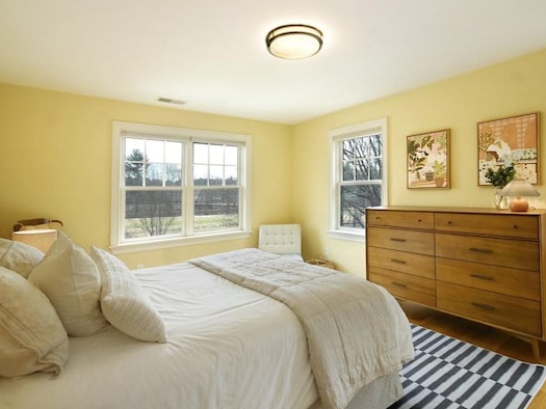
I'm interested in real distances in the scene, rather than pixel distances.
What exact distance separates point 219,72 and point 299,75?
0.78 meters

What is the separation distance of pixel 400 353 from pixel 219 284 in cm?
122

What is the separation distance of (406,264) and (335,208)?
1686 millimetres

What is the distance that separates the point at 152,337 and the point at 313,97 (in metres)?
3.25

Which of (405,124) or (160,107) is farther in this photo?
(160,107)

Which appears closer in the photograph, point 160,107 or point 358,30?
point 358,30

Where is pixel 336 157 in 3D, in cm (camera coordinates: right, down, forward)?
(96, -71, 452)

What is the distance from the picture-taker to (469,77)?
9.59ft

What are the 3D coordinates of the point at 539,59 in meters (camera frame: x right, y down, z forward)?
(2.30, -1.25, 2.46)

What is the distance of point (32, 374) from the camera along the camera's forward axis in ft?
3.56

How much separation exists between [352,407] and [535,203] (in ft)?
7.76

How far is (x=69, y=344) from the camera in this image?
128cm

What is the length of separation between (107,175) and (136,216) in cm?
61

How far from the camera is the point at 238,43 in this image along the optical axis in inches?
95.6

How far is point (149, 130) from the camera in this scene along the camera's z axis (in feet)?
13.5

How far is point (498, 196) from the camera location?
253 centimetres

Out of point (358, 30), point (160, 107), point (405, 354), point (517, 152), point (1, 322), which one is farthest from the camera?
point (160, 107)

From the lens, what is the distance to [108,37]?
240 centimetres

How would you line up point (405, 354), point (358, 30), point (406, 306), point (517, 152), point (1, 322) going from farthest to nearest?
point (406, 306)
point (517, 152)
point (358, 30)
point (405, 354)
point (1, 322)

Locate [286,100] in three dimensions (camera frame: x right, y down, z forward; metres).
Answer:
(0.18, -1.34, 3.88)

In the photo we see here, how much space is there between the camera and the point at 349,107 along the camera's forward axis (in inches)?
165

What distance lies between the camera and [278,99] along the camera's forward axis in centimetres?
383

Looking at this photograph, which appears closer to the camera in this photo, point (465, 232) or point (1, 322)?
point (1, 322)
